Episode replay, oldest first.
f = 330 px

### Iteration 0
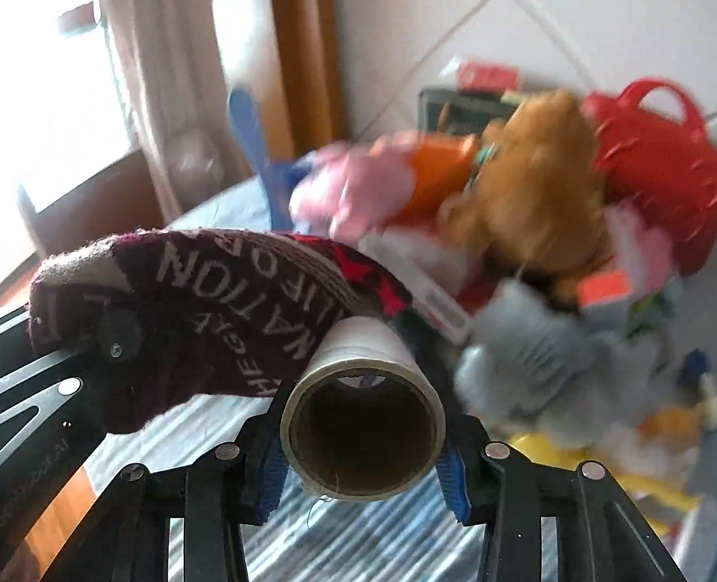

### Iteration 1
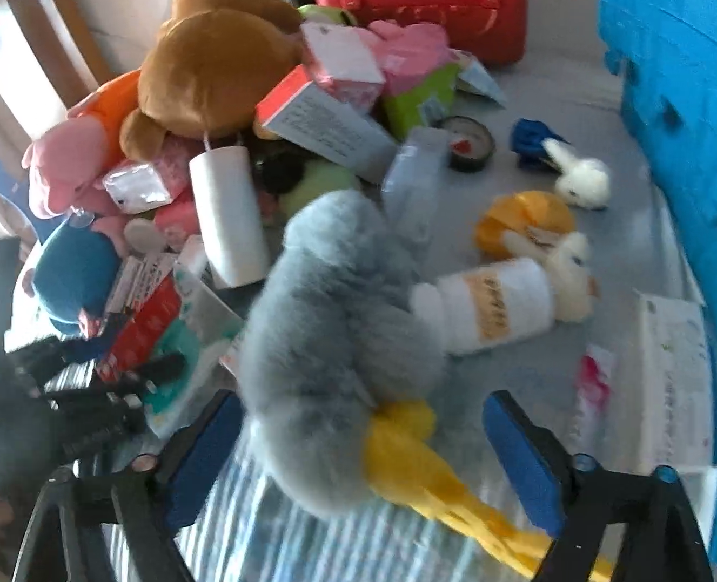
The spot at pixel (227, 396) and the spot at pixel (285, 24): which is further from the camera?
The spot at pixel (285, 24).
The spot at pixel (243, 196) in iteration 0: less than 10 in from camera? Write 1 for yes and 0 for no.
0
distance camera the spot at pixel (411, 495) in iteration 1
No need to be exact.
5 in.
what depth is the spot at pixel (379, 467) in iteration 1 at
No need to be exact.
5 in.
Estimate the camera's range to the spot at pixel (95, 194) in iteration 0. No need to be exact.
42 in.
